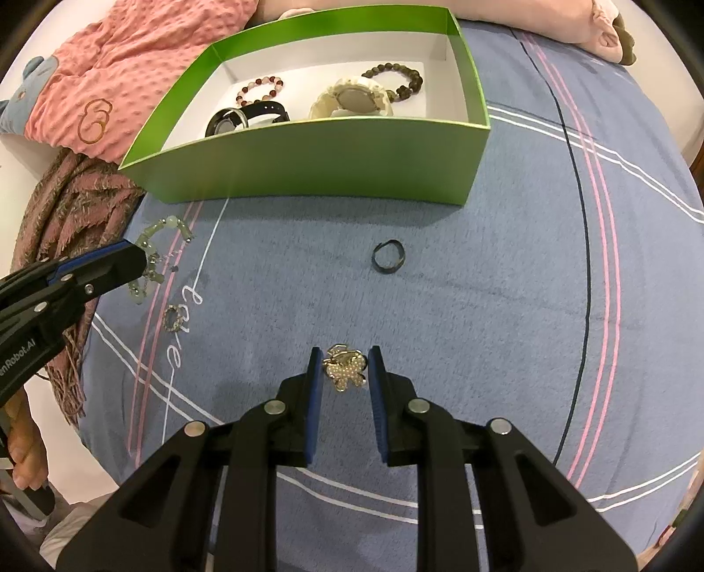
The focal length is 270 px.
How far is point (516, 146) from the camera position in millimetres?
169

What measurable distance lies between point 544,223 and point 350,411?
0.595 ft

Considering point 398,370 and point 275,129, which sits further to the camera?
point 398,370

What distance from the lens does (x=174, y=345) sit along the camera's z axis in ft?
0.599

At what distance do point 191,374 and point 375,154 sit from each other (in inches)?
7.72

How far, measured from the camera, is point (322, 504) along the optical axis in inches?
5.25

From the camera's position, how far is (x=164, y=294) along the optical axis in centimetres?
19.7

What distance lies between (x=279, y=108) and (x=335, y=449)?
10.73 inches

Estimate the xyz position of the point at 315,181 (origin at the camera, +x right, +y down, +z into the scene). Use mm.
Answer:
(-22, -70, 169)

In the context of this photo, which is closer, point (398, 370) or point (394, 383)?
point (394, 383)

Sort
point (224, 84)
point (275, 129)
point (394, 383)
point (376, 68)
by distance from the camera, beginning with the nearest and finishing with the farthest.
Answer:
point (394, 383) → point (275, 129) → point (376, 68) → point (224, 84)

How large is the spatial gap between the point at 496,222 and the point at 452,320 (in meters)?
0.074

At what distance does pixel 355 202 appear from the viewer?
181 mm

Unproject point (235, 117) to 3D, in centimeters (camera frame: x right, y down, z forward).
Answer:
(-10.7, -16.2, 20.5)

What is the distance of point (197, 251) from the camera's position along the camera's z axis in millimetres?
199

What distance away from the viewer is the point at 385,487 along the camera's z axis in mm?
131

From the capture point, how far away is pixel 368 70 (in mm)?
207

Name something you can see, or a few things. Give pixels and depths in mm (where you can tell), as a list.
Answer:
- dark ring (388, 256)
- gold pearl butterfly brooch (346, 373): 128 mm
- small sparkly ring (172, 317)
